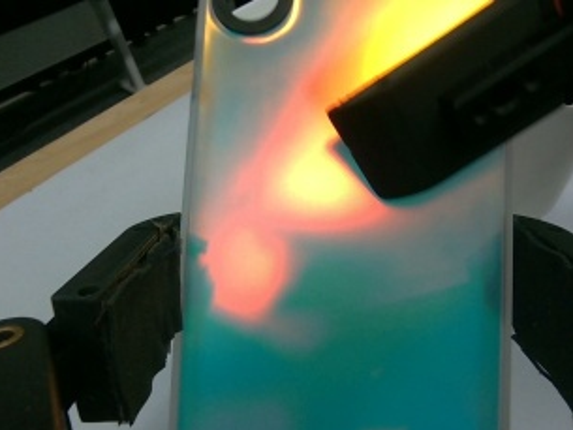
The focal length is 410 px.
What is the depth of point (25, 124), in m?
1.73
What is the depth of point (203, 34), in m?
0.09
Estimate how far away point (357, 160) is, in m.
0.08
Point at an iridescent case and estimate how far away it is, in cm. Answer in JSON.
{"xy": [344, 305], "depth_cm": 8.2}
